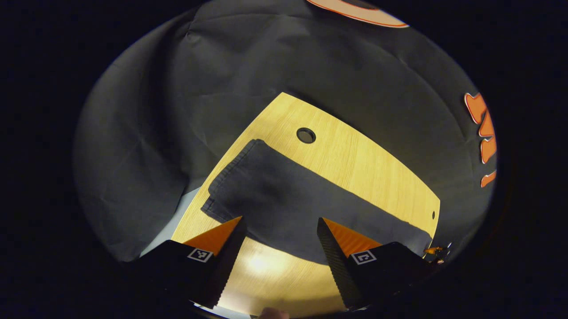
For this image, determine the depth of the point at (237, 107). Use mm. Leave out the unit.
511
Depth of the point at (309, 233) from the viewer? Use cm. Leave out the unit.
24.9
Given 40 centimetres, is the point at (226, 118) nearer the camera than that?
No
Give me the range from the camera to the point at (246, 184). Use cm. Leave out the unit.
25.6
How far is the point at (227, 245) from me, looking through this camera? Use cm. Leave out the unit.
8.5
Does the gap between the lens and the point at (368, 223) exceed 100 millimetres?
Yes
